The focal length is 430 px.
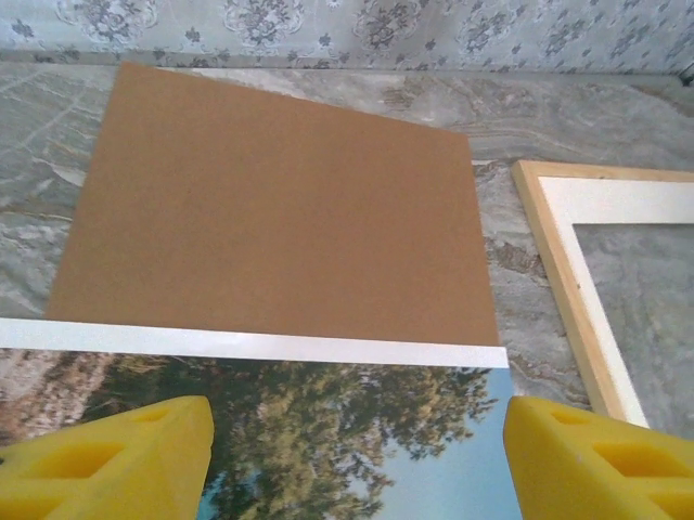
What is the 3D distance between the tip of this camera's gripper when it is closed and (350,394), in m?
0.192

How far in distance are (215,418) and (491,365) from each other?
19.8cm

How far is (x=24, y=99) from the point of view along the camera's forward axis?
295 millimetres

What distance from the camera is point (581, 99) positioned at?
0.505 metres

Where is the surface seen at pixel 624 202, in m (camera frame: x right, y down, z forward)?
(0.283, -0.061, 0.439)

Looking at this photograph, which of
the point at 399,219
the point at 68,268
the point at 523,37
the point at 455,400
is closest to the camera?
the point at 68,268

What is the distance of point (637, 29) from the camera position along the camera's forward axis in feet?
1.689

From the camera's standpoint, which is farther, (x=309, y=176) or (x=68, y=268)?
(x=309, y=176)

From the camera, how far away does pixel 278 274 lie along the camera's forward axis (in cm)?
29.7

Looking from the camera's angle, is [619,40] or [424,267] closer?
[424,267]

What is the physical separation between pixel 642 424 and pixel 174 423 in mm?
381

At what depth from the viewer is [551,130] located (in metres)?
0.462

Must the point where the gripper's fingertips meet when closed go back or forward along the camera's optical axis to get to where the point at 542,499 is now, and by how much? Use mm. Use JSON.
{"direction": "back", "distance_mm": 17}

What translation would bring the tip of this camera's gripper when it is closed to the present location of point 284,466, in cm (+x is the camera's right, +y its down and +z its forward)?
(-4.1, 8.6, 15.6)

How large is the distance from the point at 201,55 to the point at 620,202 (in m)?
0.431

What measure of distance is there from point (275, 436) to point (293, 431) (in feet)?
0.035

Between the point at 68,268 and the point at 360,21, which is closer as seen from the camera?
the point at 68,268

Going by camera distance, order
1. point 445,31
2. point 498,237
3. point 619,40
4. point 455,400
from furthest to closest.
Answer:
point 619,40 > point 445,31 > point 498,237 > point 455,400

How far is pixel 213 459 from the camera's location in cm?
23.9

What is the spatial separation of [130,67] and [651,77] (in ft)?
2.112

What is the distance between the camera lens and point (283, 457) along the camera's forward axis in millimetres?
251

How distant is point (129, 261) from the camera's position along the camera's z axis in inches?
10.65

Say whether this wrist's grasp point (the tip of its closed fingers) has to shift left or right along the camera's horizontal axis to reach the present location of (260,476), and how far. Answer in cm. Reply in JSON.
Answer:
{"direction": "left", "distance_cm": 5.4}

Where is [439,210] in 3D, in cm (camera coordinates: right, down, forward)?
(7.5, -4.3, 36.5)

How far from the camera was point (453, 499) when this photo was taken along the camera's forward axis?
0.886 ft

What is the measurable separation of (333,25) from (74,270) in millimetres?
291

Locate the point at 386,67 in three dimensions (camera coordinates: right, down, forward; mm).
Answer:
(36, -203, 445)
